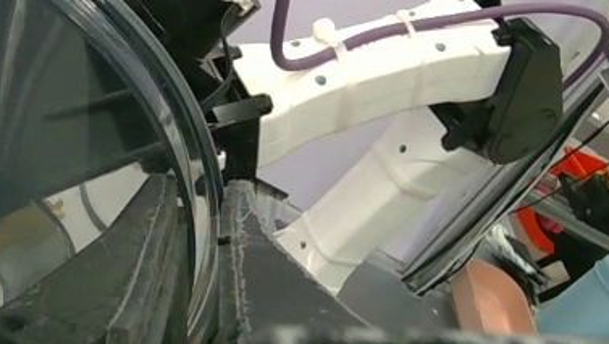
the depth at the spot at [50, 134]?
13.0 cm
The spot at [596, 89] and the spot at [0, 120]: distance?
76.1 cm
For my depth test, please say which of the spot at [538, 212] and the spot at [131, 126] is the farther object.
The spot at [538, 212]
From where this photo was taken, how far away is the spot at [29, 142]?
12.9 cm
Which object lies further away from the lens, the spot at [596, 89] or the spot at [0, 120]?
The spot at [596, 89]
